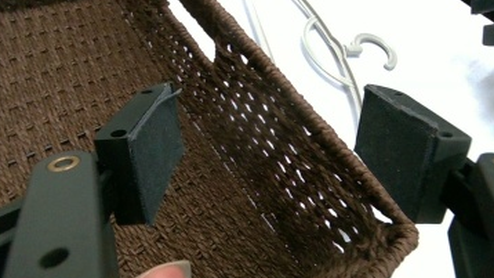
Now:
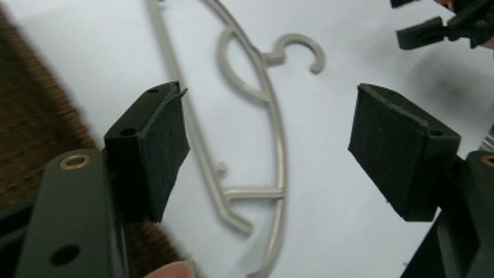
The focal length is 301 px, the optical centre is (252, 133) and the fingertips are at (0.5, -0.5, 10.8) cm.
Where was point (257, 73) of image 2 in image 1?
[337, 61]
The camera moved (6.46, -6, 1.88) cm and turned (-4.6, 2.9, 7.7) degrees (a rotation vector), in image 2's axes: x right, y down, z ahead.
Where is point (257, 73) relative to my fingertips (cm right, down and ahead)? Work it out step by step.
Match in image 1: (337, 61)
Lens distortion: small
With the camera's turn undone = (337, 61) rotated by (4.6, -2.9, -7.7) degrees = (311, 26)
Shift in x = 311 - 257 = 54 px
Pixels from centre = 311 - 252 = 59 px
Depth = (focal length * move right - pixels from centre * move ahead) / shift = (301 * 6.46 - 59 * 1.88) / 54 = (1944.46 - 110.92) / 54 = 1833.54 / 54 = 34.0 cm
Right of the camera = (x - centre x) * depth / focal length = (257 - 252) * 34.0 / 301 = 0.6 cm
Down from the camera = (y - centre y) * depth / focal length = (73 - 133) * 34.0 / 301 = -6.8 cm
From the fingertips = (right, down, depth) - fingertips = (0.6, -6.8, 34.0) - (0.5, -0.5, 10.8) = (0.1, -6.3, 23.2) cm
Would the fingertips close on that exact spot? no
